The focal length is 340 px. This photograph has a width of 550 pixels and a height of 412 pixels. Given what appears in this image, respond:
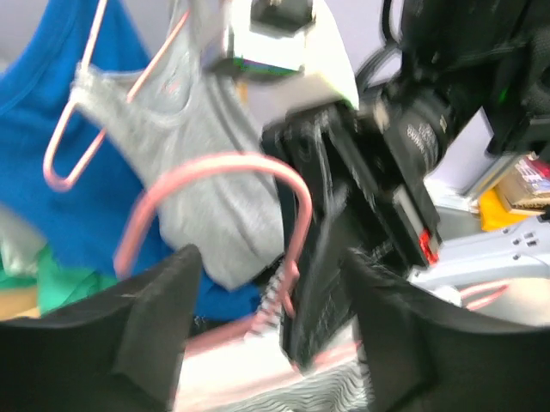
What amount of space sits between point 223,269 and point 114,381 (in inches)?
18.21

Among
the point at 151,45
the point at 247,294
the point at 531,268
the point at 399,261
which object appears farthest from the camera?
the point at 247,294

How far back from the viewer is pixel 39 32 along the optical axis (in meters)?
0.28

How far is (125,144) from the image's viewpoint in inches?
11.89

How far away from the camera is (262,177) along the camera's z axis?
20.44 inches

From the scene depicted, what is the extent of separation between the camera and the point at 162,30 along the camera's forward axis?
39.5 centimetres

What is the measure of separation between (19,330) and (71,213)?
35.1cm

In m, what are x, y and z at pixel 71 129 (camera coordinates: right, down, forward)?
(-0.211, -0.083, 0.342)

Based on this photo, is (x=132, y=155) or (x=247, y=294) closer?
(x=132, y=155)

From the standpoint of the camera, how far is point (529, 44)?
0.555ft

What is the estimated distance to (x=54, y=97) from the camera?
1.008 feet

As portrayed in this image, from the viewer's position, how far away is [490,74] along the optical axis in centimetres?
19.8

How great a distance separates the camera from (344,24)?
0.50 m

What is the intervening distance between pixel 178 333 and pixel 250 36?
4.73 inches

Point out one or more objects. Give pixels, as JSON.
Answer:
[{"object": "striped cloth", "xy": [284, 382]}, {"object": "pink hanger", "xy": [223, 167]}]

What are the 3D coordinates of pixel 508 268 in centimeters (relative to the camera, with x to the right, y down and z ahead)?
(26.2, 6.7, 37.4)

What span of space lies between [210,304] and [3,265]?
31.1cm

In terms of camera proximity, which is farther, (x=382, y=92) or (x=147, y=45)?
(x=147, y=45)
